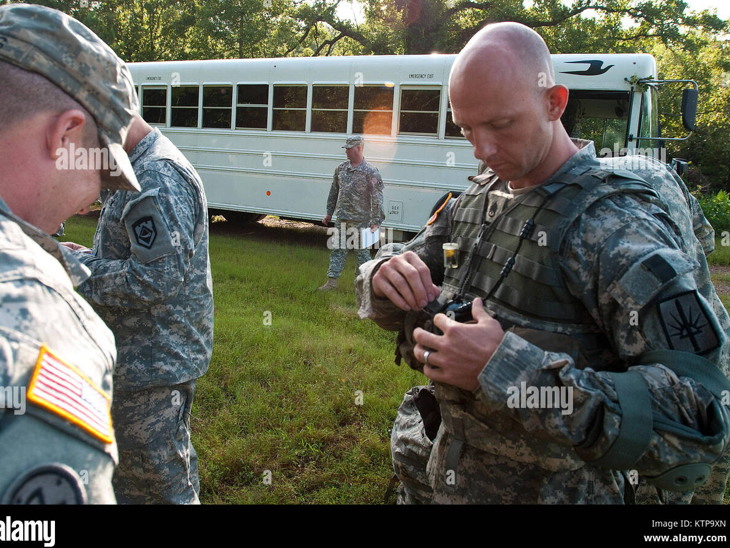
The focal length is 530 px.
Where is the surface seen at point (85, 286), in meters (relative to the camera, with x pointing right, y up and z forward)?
(-1.16, -0.05, 2.21)

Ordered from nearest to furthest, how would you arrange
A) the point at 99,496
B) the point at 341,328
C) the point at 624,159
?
the point at 99,496, the point at 624,159, the point at 341,328

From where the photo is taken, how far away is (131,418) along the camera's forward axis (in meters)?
2.24

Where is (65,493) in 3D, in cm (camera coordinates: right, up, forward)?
(-42, -31, 75)

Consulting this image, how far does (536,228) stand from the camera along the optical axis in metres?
1.61

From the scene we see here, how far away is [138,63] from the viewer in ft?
37.8

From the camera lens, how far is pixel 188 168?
2311 millimetres

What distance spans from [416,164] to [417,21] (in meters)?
11.6

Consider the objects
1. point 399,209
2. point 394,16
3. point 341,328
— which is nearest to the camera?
point 341,328

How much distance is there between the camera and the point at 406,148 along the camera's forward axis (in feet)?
31.0

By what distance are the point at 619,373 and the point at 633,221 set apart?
1.33 ft

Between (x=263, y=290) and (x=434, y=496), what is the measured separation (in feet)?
18.4

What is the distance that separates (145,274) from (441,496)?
138 cm

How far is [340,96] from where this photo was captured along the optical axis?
9.74m

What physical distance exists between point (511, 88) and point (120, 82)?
1057mm

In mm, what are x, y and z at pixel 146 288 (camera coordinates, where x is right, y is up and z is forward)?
(-871, -59, 2117)

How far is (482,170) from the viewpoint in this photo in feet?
12.3

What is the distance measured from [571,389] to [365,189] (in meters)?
6.84

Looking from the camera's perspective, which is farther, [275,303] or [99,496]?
[275,303]

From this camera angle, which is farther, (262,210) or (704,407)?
(262,210)

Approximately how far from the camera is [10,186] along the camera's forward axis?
1.01 meters

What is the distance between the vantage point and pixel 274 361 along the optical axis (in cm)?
502

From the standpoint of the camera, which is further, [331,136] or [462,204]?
[331,136]
